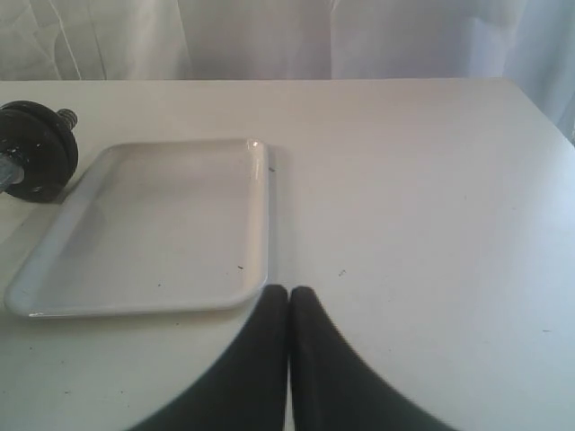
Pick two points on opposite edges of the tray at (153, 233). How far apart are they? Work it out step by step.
Actual size: about 20.9 cm
Edge pixels: (47, 233), (269, 223)
Size in pixels = sqrt((269 - 47)^2 + (233 - 223)^2) = 222 px
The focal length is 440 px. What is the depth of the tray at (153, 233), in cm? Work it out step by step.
Distance = focal length * actual size / size in pixels = 440 * 20.9 / 222 = 41.4 cm
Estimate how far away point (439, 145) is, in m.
0.556
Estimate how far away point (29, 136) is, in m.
0.424
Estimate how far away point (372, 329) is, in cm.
32.1
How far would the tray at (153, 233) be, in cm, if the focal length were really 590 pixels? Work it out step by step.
Distance = focal length * actual size / size in pixels = 590 * 20.9 / 222 = 55.5 cm
